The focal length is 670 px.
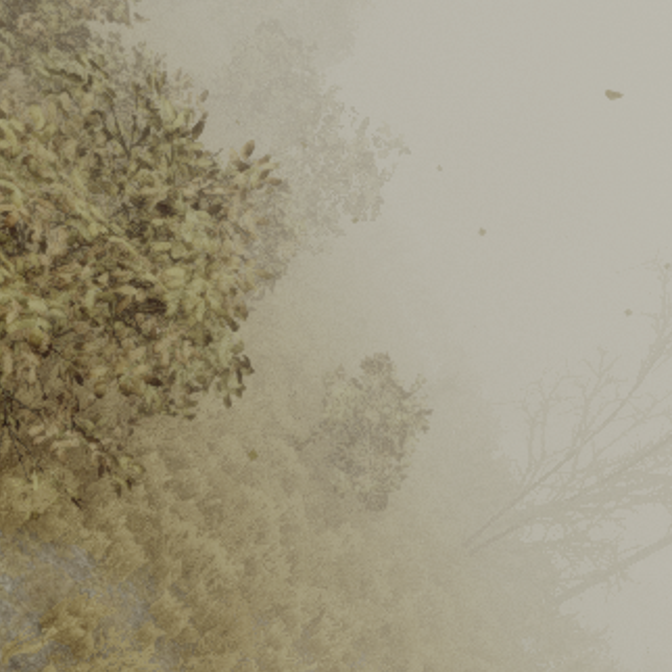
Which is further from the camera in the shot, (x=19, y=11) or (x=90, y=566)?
(x=19, y=11)

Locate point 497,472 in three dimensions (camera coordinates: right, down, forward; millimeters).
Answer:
(4920, 4254, 20117)

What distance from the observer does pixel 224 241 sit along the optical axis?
17.9ft

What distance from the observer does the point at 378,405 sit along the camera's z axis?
11.3 m

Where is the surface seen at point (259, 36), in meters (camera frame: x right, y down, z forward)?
(-2.21, -8.46, 20.18)

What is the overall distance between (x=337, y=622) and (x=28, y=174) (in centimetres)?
710

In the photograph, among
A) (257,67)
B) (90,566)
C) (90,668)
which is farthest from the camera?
(257,67)

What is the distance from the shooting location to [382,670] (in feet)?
31.6

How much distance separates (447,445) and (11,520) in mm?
18452

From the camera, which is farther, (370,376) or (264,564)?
(370,376)

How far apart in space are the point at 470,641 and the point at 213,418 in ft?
28.3

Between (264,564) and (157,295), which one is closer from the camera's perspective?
(157,295)

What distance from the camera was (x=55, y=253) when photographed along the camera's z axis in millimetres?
4773

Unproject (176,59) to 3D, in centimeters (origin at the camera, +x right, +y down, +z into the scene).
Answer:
(-471, -797, 2050)

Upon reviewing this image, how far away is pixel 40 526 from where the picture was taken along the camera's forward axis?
5619 millimetres

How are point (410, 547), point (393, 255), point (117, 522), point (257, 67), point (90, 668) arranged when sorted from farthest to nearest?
point (393, 255), point (257, 67), point (410, 547), point (117, 522), point (90, 668)

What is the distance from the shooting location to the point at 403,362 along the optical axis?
24375 millimetres

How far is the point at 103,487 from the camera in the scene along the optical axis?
6.56 m

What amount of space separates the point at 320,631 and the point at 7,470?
4.45m
